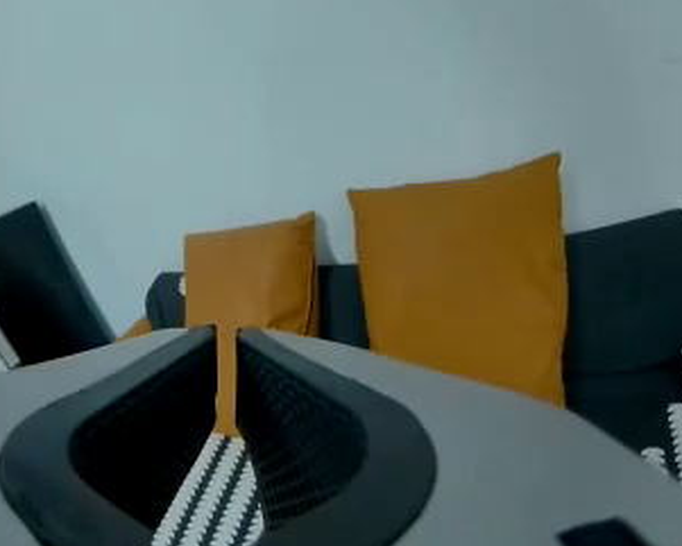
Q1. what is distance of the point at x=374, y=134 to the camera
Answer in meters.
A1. 0.710

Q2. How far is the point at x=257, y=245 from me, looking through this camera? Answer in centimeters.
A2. 76.4

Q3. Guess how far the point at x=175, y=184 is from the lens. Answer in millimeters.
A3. 887

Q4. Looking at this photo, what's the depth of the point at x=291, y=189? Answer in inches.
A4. 32.7

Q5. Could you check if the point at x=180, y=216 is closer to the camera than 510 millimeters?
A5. nope

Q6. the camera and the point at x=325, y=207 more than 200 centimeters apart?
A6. nope

